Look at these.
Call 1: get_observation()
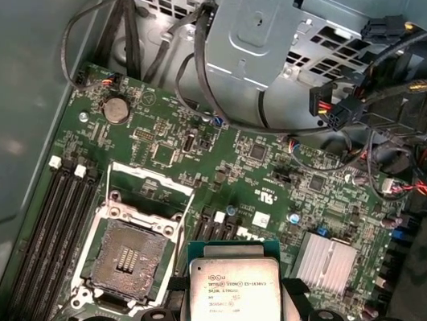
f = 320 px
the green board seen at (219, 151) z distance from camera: 27 cm.
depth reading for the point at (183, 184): 27 cm.
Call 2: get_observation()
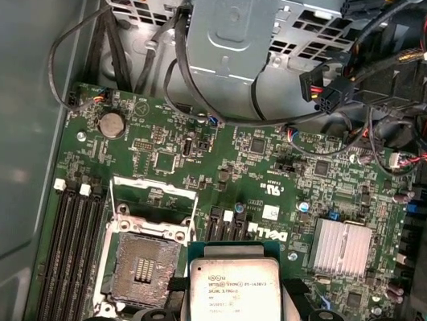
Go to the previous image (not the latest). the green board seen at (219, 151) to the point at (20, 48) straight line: 16 cm.
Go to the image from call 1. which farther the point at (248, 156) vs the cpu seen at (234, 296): The point at (248, 156).
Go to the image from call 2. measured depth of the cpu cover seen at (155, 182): 27 cm.
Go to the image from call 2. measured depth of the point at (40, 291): 26 cm.
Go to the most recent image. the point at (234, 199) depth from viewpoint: 27 cm.
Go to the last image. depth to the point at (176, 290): 14 cm.
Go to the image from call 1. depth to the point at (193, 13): 24 cm.
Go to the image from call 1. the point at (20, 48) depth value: 18 cm.
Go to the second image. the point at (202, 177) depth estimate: 27 cm.
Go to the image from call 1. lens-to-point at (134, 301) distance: 26 cm.
